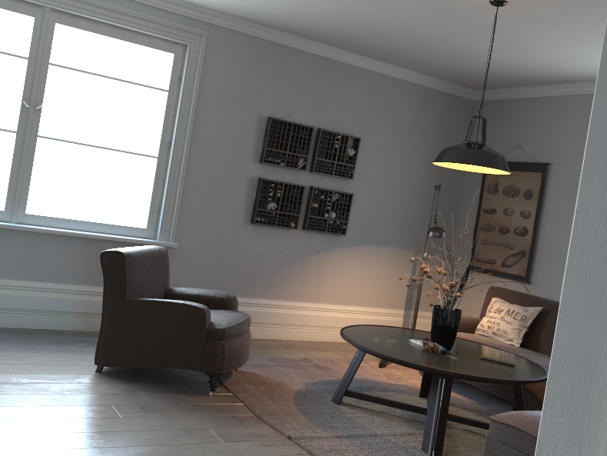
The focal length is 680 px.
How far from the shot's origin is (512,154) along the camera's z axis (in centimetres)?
684

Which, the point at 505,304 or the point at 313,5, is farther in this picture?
the point at 505,304

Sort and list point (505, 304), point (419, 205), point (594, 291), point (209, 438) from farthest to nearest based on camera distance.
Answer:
point (419, 205), point (505, 304), point (209, 438), point (594, 291)

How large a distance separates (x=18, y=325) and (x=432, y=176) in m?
4.25

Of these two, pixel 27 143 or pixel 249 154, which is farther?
pixel 249 154

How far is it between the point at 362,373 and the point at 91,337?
2.12 metres

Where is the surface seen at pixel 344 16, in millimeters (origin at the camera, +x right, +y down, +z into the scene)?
(315, -1620, 5193)

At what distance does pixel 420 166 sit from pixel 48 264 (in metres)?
3.79

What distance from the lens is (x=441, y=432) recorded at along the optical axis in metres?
3.89

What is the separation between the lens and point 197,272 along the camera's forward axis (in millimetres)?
5854

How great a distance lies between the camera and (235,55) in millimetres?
5808

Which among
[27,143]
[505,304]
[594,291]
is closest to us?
[594,291]

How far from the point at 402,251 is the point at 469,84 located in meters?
1.83

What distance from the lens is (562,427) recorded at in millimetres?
1404

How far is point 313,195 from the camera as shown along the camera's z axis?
6332mm

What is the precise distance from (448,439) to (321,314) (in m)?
2.51

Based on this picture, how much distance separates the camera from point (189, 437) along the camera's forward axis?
11.5ft

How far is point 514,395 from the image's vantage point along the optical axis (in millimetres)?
4431

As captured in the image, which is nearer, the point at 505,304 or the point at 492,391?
the point at 492,391

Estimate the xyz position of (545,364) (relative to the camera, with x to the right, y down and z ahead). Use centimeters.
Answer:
(167, 95, 485)

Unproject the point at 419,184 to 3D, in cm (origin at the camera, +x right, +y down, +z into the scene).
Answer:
(119, -44, 707)

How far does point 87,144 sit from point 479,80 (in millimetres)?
3793

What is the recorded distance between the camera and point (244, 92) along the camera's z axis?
5.90 meters
